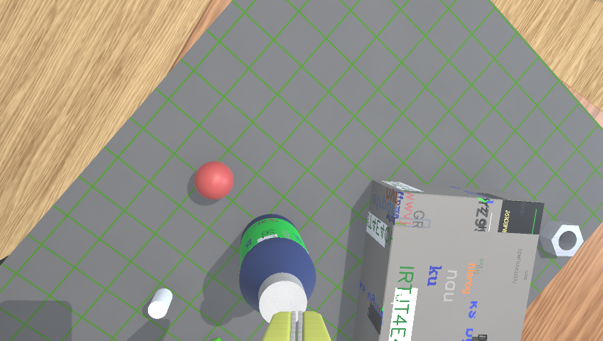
Between the nut at <567, 240> and the box at <446, 263>, the object deeper in the scene is the nut.
Between the bottle at <274, 267> and the cap at <160, 303>, the object deeper in the scene is the cap.
Between the spot at <399, 93> and the ball at <213, 180>, the object deeper in the scene is the spot at <399, 93>.
Between the spot at <8, 50> and the spot at <377, 109>, the object deeper in the scene is the spot at <8, 50>.
In camera coordinates, the spot at <51, 249> has a depth of 327 mm.
The estimated depth of the spot at <373, 225> from the camera is 348 mm.
The distance between the lens and the spot at <403, 307> is 315 mm.
The distance between the lens and the spot at <489, 292> is 325 mm.
